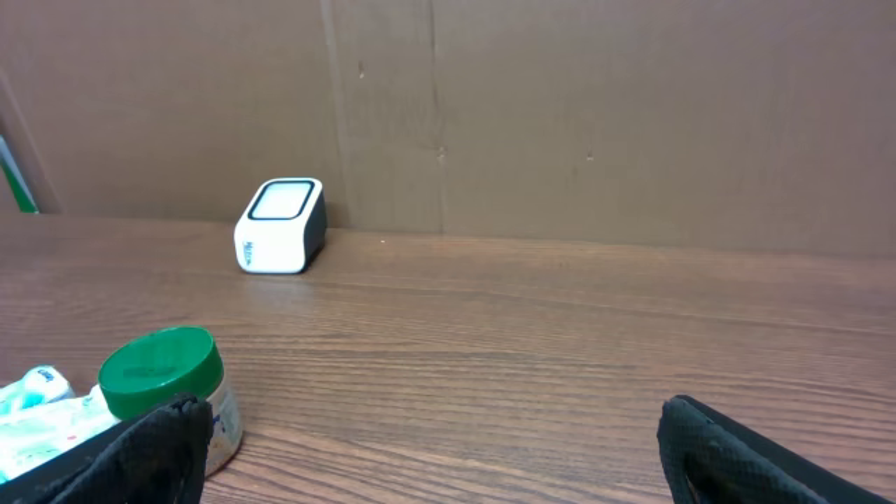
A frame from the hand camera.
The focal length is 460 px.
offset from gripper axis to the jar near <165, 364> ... Left: 7 inches, down: 4 inches
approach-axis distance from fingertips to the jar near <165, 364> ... 6 inches
